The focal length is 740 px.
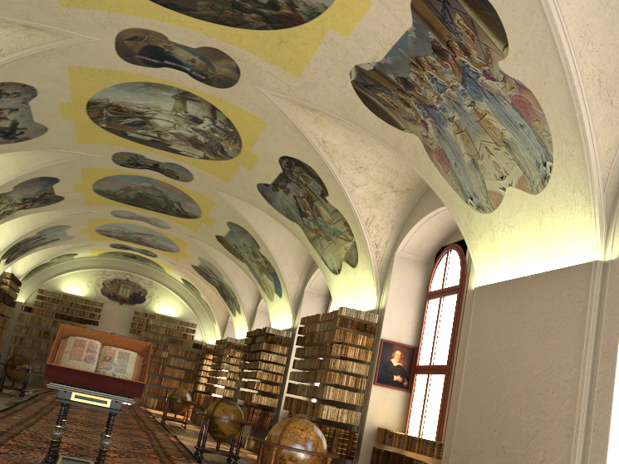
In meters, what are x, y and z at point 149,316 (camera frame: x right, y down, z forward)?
(-8.56, 4.53, 39.10)

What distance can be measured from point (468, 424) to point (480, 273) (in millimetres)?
2436

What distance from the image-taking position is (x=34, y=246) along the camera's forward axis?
32.4m

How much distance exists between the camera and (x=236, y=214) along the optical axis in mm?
23036

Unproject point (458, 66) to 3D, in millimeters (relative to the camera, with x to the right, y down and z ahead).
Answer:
(2055, -2286, 10261)

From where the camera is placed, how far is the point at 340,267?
18.6 metres

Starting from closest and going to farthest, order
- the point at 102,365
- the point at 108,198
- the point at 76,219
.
the point at 102,365
the point at 108,198
the point at 76,219

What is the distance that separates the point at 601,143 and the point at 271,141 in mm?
8671

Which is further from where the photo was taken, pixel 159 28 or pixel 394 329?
pixel 394 329

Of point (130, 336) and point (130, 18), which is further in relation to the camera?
point (130, 336)

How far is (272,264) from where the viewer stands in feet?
79.2

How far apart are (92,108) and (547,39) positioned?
11607mm

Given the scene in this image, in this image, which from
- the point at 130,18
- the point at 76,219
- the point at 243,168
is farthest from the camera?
the point at 76,219

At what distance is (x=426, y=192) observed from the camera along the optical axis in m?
15.6

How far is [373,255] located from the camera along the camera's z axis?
54.3 ft

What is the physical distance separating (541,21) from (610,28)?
756 millimetres

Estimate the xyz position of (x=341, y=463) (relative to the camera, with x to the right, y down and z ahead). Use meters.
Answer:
(0.71, 5.10, 16.17)

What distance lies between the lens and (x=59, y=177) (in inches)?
902

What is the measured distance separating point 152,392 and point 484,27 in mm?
32830

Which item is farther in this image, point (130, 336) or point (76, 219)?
point (130, 336)

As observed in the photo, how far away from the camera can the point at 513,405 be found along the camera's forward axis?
10.2 m

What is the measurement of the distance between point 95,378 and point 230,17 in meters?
6.30

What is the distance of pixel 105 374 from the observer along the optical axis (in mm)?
9274
